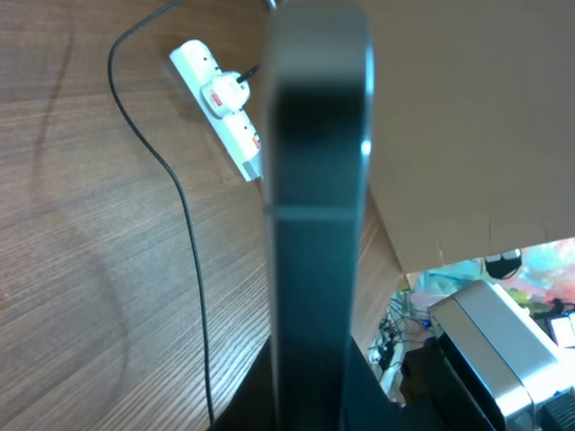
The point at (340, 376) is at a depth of 6 cm.
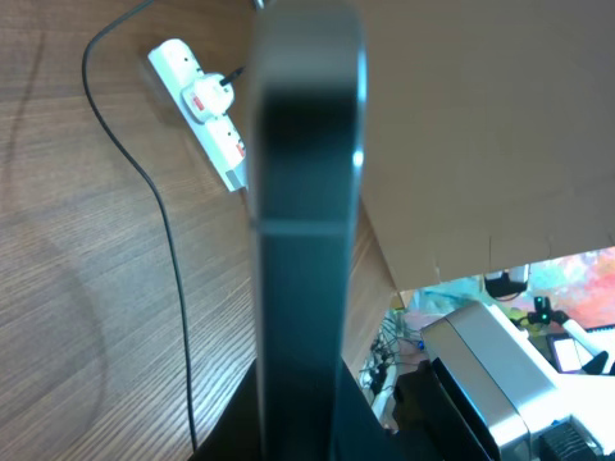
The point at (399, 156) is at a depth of 87 cm.
